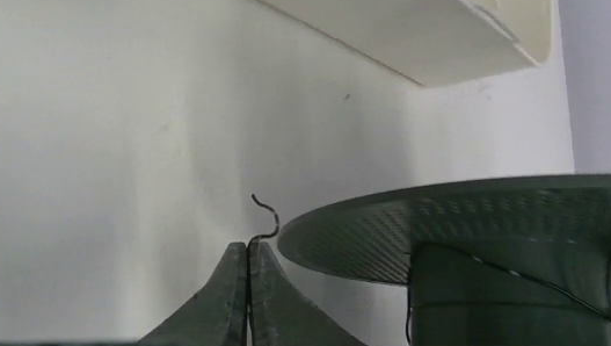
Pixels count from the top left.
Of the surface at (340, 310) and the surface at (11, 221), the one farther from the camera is the surface at (340, 310).
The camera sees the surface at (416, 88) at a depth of 14.9 inches.
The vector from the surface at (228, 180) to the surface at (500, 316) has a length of 5.2 inches.
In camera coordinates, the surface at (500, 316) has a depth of 6.7 inches.
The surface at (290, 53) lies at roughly 11.1 inches from the camera.
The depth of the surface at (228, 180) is 9.5 inches.
